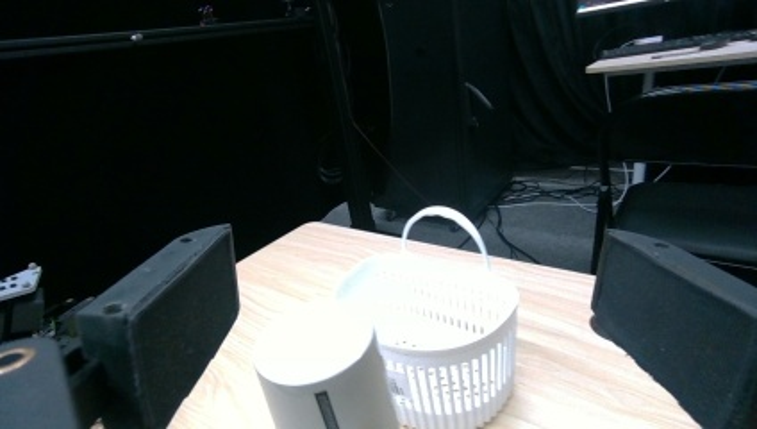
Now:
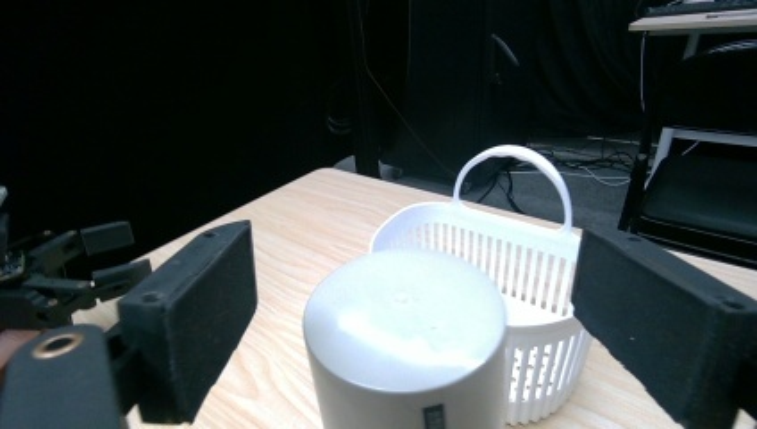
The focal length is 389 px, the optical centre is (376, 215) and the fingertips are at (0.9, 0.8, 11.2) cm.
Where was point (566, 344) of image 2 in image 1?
[489, 356]
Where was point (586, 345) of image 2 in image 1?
[508, 357]
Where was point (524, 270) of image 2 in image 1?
[456, 302]
